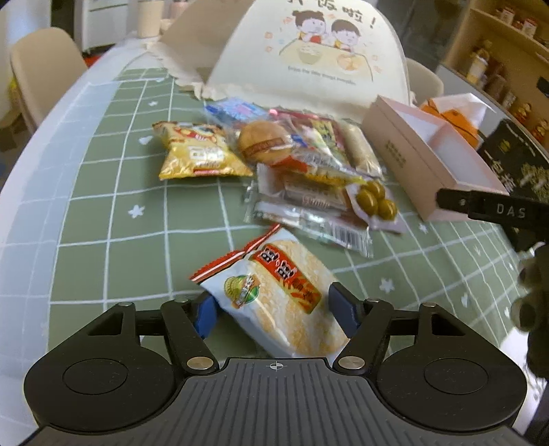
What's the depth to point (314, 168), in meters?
0.218 meters
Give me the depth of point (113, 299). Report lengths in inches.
5.5 inches
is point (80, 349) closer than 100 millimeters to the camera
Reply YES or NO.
YES
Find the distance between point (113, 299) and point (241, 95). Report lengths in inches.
12.8 inches
